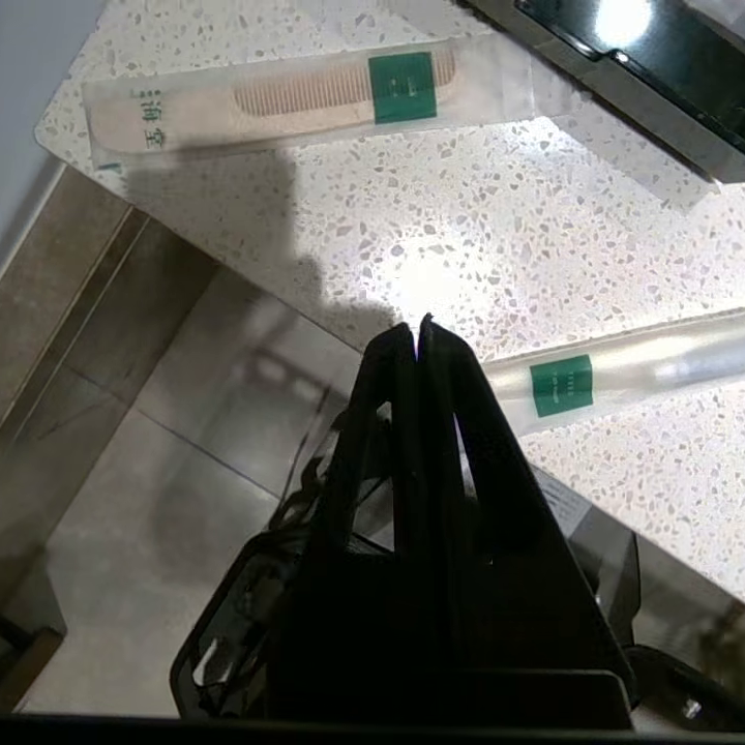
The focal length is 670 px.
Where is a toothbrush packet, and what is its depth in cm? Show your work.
Location: (671, 356)
Endpoints: (671, 323), (686, 388)
Apparent size = √((686 − 671)² + (388 − 323)²) = 67 px
Actual size ≈ 3.2 cm
Depth = focal length × actual size / apparent size = 670 × 3.2 / 67 = 32.0 cm
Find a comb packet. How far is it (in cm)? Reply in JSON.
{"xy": [308, 95], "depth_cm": 29.7}
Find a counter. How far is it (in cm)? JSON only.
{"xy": [422, 238], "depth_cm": 31.3}
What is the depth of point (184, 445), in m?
1.216
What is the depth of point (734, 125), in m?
0.293
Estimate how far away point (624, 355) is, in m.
0.312
